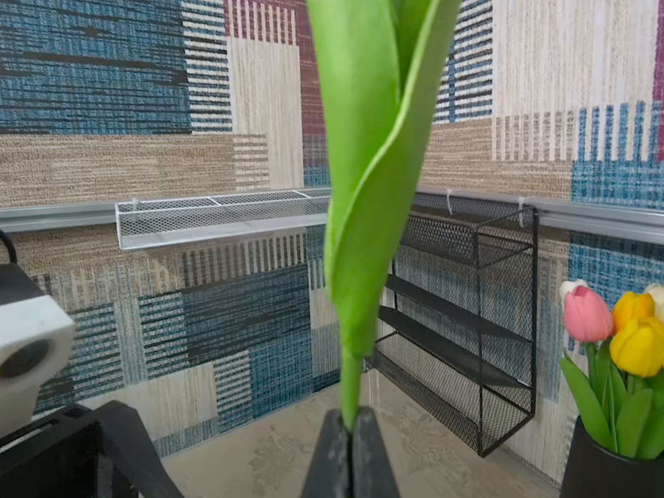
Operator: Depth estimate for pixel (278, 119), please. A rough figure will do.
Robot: approx. 28 inches
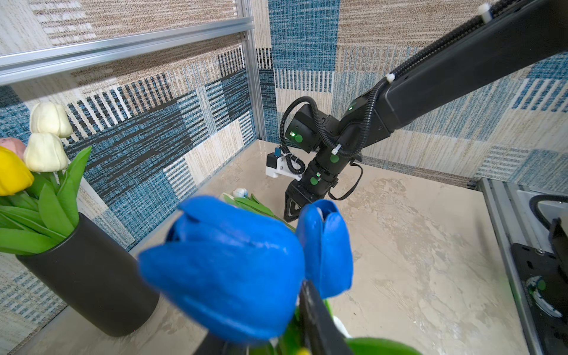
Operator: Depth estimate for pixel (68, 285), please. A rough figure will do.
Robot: approx. 10 inches
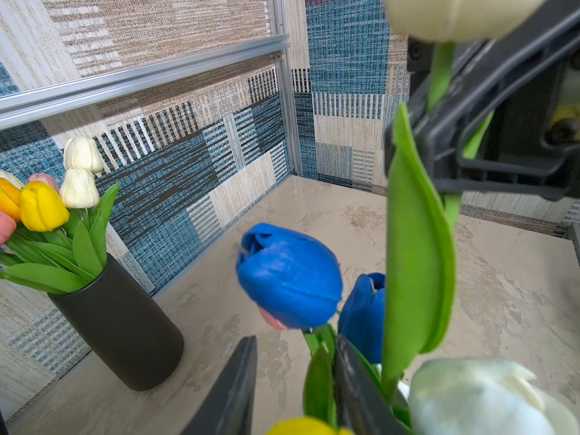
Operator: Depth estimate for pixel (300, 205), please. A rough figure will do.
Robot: approx. 29 inches
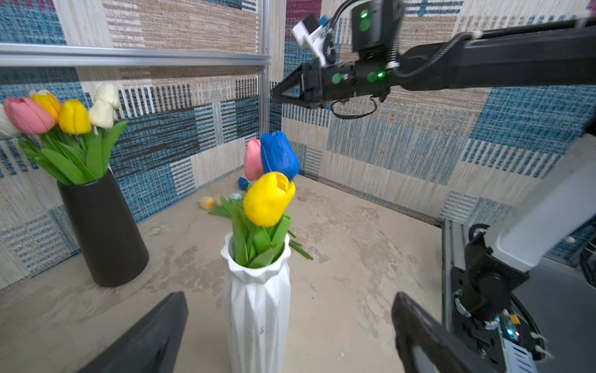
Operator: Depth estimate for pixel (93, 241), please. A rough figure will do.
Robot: approx. 14 inches
